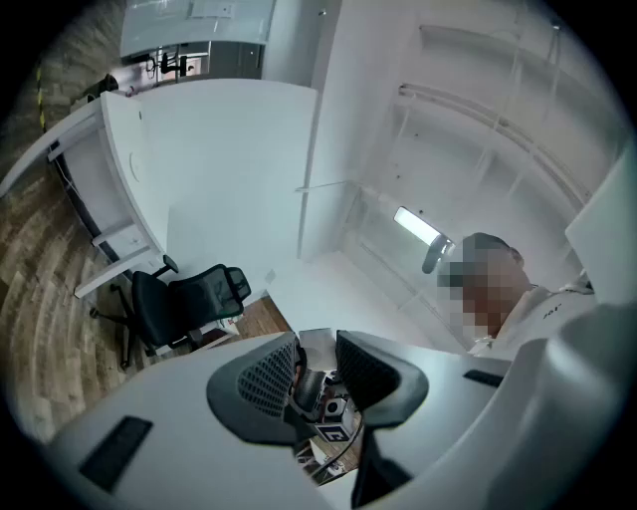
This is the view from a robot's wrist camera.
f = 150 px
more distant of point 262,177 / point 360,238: Point 360,238
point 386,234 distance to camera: 7.9 feet
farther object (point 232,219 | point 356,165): Point 356,165
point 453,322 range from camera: 5.9 feet
